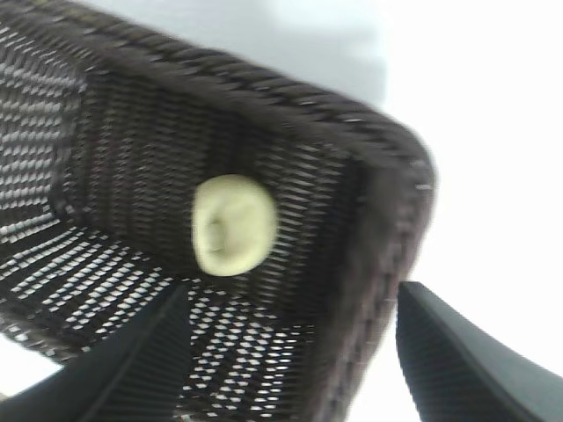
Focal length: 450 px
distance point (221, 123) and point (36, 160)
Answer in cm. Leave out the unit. 13.7
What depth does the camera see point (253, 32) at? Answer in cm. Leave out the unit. 30.3
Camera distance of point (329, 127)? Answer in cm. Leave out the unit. 19.2
